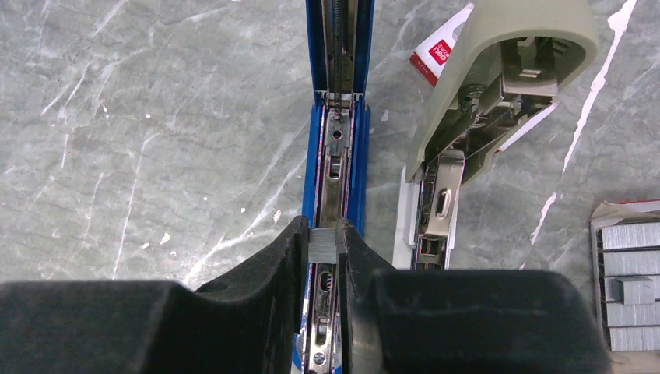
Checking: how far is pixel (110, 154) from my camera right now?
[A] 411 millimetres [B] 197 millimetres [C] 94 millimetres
[B] 197 millimetres
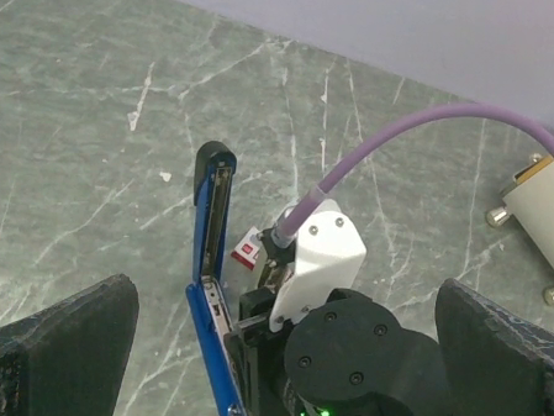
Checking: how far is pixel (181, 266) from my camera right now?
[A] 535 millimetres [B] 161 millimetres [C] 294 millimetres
[A] 535 millimetres
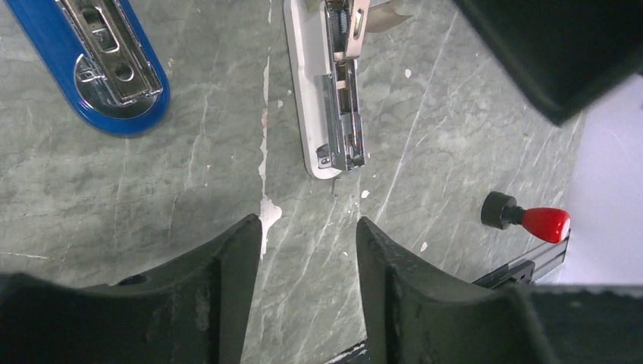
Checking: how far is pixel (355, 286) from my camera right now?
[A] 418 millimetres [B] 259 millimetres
[B] 259 millimetres
